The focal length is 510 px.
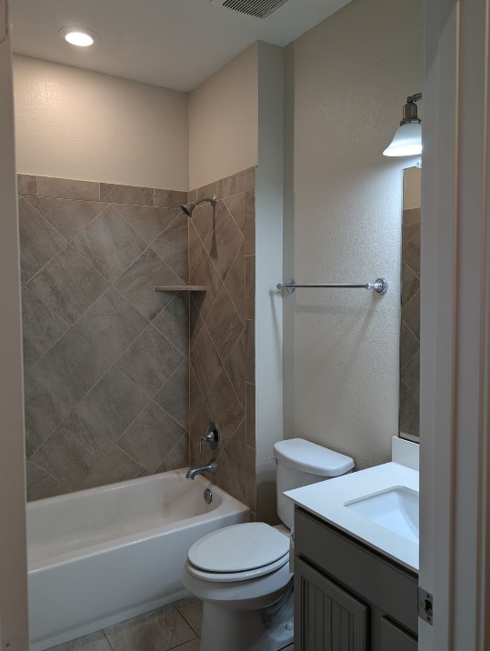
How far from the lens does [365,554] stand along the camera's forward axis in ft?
4.65

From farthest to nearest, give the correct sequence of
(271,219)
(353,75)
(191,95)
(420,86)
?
(191,95) > (271,219) > (353,75) > (420,86)

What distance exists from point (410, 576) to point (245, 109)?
7.44 feet

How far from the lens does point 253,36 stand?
2.48 metres

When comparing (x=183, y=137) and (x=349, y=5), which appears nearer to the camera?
(x=349, y=5)

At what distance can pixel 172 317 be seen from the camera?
125 inches

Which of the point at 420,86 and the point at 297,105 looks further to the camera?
the point at 297,105

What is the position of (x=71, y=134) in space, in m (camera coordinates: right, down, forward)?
(-0.97, -1.07, 2.81)

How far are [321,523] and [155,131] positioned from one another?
246 cm

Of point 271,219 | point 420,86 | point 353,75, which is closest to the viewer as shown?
point 420,86

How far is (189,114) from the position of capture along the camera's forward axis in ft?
10.4

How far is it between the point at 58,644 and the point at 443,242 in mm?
2375

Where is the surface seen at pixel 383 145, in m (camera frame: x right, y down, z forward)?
(0.56, -0.73, 2.06)

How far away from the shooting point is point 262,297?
103 inches

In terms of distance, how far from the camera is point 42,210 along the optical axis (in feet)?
9.06

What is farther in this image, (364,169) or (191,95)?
(191,95)

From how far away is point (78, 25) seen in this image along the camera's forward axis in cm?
235

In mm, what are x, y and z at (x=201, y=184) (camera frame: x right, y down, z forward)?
(-266, -864, 3086)

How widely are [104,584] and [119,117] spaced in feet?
8.09

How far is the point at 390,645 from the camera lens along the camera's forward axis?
1.35m

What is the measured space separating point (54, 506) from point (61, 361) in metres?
0.80

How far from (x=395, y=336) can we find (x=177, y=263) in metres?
1.62

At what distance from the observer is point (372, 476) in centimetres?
188
